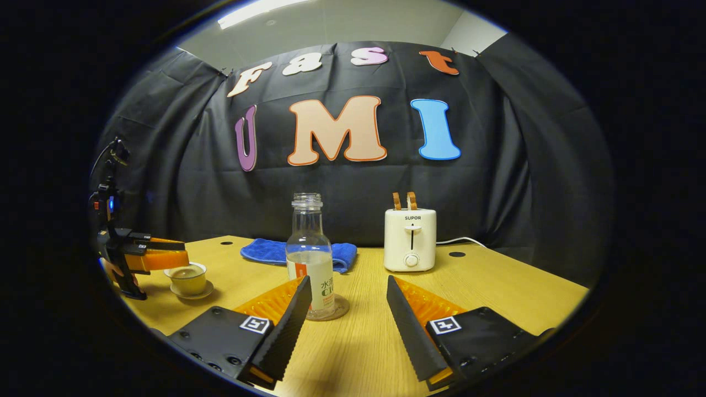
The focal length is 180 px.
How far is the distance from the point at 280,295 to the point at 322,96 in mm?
811

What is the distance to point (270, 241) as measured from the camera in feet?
1.919

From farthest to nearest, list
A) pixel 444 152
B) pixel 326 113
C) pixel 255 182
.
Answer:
pixel 255 182 > pixel 326 113 > pixel 444 152

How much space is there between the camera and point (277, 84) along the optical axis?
0.670m

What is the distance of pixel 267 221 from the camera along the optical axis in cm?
71.1

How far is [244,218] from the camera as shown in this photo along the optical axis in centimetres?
73.0

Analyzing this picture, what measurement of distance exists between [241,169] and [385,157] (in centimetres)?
66.8

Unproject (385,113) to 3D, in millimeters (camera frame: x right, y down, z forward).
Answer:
(120, -394, 584)

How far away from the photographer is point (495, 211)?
0.504m

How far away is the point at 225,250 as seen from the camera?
49.9 cm

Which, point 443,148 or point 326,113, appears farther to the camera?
point 326,113

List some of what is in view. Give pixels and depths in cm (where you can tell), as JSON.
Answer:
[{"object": "teacup", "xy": [187, 278]}, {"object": "white toaster", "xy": [410, 240], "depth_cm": 36.6}, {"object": "round coaster", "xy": [337, 309], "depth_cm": 22.5}, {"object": "clear water bottle", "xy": [309, 248]}]

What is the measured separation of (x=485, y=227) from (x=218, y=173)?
1.311 metres

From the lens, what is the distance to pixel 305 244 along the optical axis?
0.197m

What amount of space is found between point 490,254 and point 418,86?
0.772 meters

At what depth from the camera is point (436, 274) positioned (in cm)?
34.5

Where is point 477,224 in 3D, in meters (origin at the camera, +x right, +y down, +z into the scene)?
(0.463, 0.084, 0.537)

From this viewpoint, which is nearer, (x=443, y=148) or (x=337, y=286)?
(x=337, y=286)
